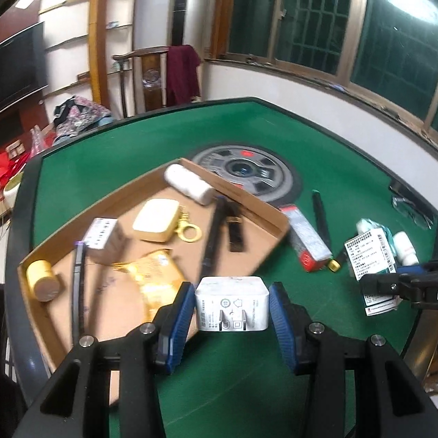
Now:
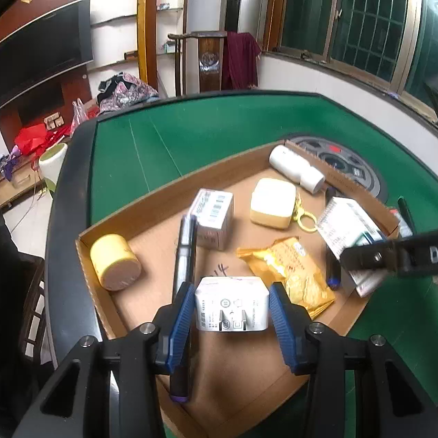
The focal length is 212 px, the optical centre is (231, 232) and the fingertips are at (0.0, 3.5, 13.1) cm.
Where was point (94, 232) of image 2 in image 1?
[29, 259]
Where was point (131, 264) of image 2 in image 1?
[51, 281]
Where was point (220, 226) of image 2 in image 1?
[103, 247]
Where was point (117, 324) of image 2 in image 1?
[44, 325]
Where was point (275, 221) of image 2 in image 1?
[154, 236]
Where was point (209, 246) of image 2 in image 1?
[103, 262]
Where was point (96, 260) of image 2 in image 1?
[30, 280]
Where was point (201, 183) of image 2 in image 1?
[101, 212]
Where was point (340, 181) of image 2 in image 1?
[229, 189]
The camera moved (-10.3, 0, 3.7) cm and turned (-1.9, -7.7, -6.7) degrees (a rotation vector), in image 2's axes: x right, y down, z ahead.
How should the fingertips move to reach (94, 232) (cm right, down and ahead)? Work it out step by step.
Match in image 1: (29, 259)
Lens distortion: too large to triangulate
Depth by eye ≈ 17.2 cm
Right of the camera ≈ -13.0 cm
Down from the camera ≈ 0.0 cm
Offset = (right, down, depth) - fingertips = (-13.0, 0.0, 17.2) - (0.0, 3.5, 13.1) = (-13.0, -3.5, 4.1) cm
Between the fingers? no
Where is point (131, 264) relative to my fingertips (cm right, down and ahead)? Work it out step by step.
Match in image 1: (51, 281)
Lens distortion: too large to triangulate
Depth by eye ≈ 16.2 cm
Right of the camera ≈ -8.4 cm
Down from the camera ≈ 2.7 cm
Offset = (right, down, depth) - fingertips = (-8.4, 2.7, 16.2) - (0.0, 3.5, 13.1) = (-8.4, -0.8, 3.1) cm
Between the fingers? no
